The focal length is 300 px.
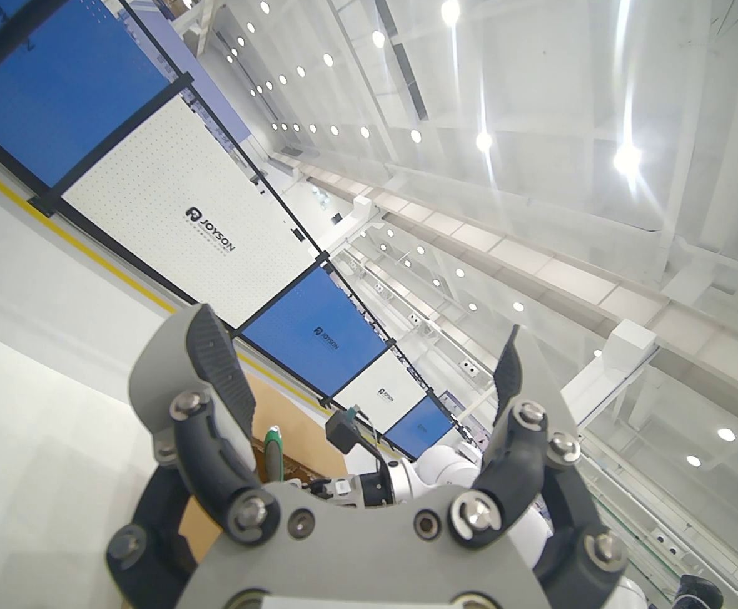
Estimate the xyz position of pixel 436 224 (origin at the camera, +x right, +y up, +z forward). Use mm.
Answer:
(1472, 1750, 6600)

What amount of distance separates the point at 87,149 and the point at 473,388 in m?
6.525

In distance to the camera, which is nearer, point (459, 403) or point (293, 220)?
point (293, 220)

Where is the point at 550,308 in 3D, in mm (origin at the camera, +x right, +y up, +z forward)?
(3226, -67, 5298)

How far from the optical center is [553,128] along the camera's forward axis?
3.980 m

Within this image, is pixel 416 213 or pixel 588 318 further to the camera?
pixel 416 213

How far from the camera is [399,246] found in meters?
7.612

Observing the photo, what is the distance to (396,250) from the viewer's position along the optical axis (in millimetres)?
7697

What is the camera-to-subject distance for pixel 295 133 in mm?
8290

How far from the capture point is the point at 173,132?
1786mm

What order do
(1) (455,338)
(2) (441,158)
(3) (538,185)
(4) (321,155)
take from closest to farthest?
(3) (538,185), (2) (441,158), (1) (455,338), (4) (321,155)

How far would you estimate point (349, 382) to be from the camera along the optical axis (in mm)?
3505

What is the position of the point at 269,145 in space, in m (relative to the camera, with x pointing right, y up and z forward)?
(-2.747, 4.381, 8.174)

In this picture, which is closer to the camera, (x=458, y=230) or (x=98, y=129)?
(x=98, y=129)

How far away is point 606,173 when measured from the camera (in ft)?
12.633

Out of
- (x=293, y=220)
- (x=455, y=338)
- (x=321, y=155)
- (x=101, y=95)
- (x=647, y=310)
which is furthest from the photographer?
(x=321, y=155)

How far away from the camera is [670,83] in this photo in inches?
107.52

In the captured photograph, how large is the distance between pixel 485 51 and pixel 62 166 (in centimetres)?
482.8

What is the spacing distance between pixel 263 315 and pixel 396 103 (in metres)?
5.075

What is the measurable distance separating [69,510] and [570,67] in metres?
5.049

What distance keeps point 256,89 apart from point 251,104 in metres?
0.371

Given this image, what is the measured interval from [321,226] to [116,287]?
6042 mm

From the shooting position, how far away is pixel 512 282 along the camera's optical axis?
582.3 centimetres
